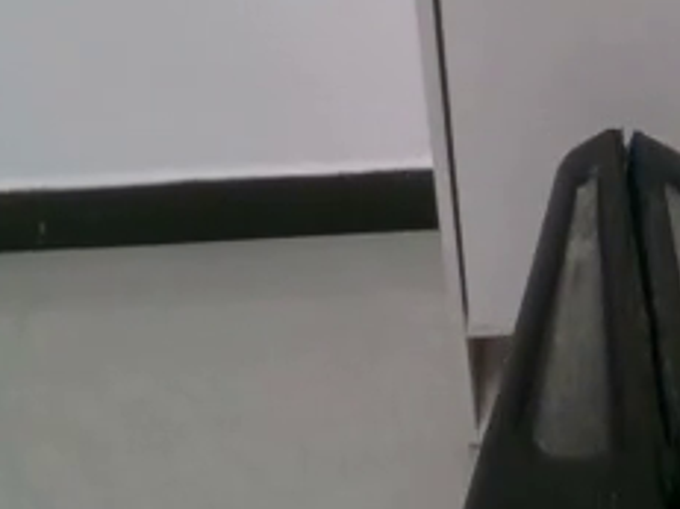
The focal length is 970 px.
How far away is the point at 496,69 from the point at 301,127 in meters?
0.318

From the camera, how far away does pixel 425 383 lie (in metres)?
0.698

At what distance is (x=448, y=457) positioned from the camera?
65.6 centimetres

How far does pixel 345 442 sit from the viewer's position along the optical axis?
678 millimetres

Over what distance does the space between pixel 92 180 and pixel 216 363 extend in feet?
0.573

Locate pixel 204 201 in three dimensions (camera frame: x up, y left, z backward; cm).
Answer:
(4.2, 10.1, -78.3)

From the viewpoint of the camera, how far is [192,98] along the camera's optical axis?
73.4 cm

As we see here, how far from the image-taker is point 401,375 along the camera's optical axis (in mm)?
706

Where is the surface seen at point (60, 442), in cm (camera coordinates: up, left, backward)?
(-12.7, 18.5, -71.5)

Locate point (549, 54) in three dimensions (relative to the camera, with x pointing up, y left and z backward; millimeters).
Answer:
(93, -95, -432)

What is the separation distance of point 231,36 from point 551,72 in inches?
12.55

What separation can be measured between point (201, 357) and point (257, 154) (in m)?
0.157

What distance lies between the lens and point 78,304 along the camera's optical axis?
79.5cm

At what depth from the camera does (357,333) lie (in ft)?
2.413

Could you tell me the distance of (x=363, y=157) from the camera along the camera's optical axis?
2.470 feet

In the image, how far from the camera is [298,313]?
75.6cm

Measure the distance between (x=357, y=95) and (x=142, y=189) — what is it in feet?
0.605

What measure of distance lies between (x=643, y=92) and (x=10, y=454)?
501 millimetres
